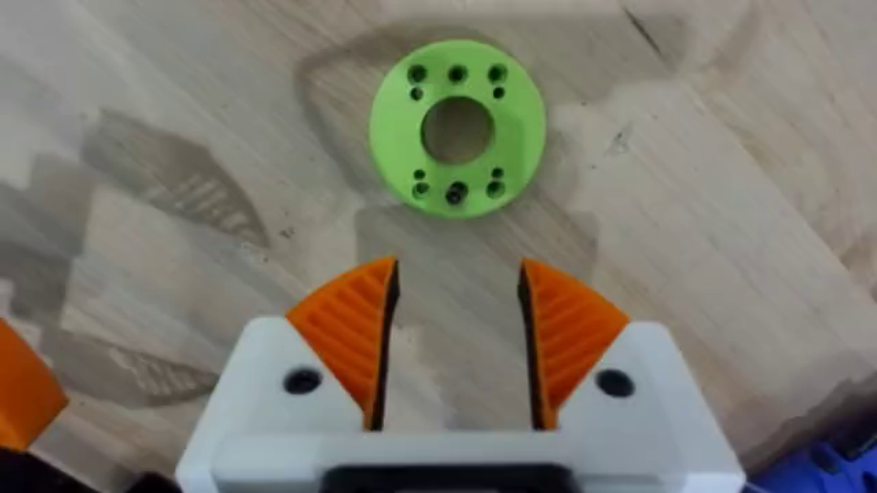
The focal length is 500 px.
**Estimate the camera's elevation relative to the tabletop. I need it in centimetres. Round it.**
About 27 cm.

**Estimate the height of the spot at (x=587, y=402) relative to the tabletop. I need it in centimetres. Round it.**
About 20 cm.

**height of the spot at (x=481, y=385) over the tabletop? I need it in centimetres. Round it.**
About 0 cm.

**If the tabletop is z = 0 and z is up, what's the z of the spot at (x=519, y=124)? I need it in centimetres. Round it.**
About 2 cm.

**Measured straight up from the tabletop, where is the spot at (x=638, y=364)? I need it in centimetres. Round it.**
About 19 cm.

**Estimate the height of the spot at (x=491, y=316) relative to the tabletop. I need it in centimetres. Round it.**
About 0 cm.

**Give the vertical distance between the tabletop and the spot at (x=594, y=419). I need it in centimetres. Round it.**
About 21 cm.

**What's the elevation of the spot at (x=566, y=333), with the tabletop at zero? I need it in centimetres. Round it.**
About 18 cm.

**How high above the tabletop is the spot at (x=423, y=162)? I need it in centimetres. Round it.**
About 2 cm.

